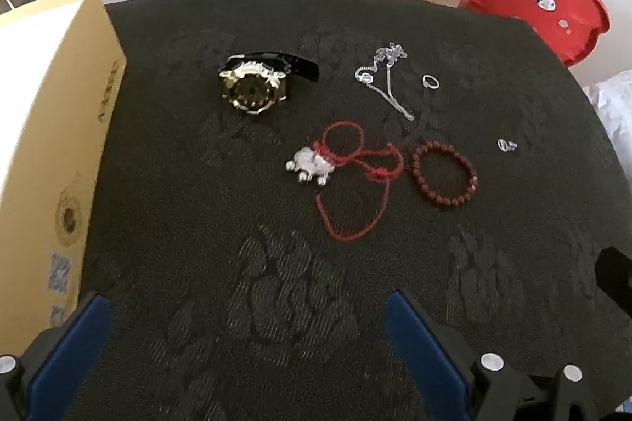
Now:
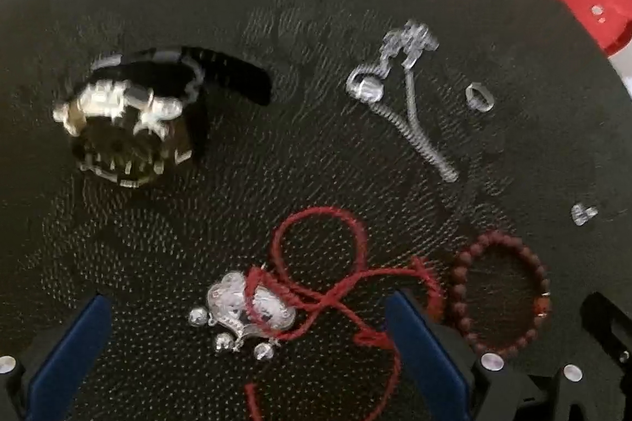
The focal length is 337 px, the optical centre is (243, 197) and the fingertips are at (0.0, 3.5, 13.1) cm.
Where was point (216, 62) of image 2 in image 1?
[291, 60]
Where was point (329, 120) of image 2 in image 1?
[346, 89]
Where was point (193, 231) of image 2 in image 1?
[284, 133]
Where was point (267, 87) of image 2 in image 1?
[317, 73]
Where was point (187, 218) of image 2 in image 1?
[281, 128]
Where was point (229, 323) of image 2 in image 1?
[305, 168]
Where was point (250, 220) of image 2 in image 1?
[312, 128]
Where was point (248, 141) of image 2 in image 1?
[308, 96]
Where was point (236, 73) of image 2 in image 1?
[301, 66]
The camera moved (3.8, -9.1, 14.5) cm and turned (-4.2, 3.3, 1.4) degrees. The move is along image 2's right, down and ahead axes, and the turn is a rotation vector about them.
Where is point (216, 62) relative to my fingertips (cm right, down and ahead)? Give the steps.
Match in image 1: (291, 60)
Lens distortion: too large to triangulate
Depth by eye ≈ 13.8 cm
Right of the camera ≈ -1.2 cm
Down from the camera ≈ -5.9 cm
Offset = (right, down, depth) − fingertips = (-1.2, -5.9, 13.8) − (0.0, 3.5, 13.1) = (-1.2, -9.4, 0.7) cm
Between the fingers? no
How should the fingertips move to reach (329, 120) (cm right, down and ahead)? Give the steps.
Match in image 1: (346, 89)
Lens distortion: too large to triangulate
Depth by eye ≈ 15.3 cm
Right of the camera ≈ 4.0 cm
Down from the camera ≈ -3.7 cm
Offset = (right, down, depth) − fingertips = (4.0, -3.7, 15.3) − (0.0, 3.5, 13.1) = (4.0, -7.2, 2.2) cm
Between the fingers? no
